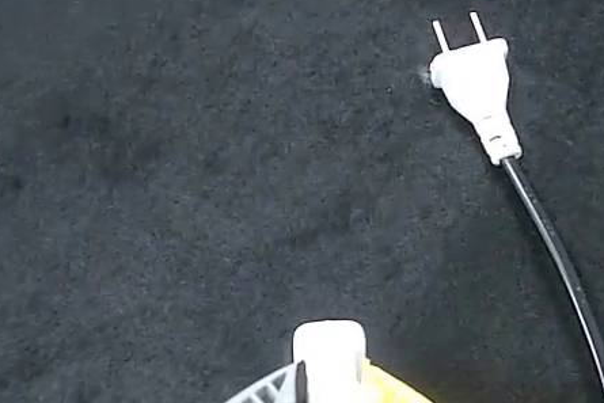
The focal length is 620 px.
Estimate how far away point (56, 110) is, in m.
0.211
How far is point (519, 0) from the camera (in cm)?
21.5
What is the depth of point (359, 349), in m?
0.139
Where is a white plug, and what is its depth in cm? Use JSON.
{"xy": [471, 73], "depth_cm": 19.6}
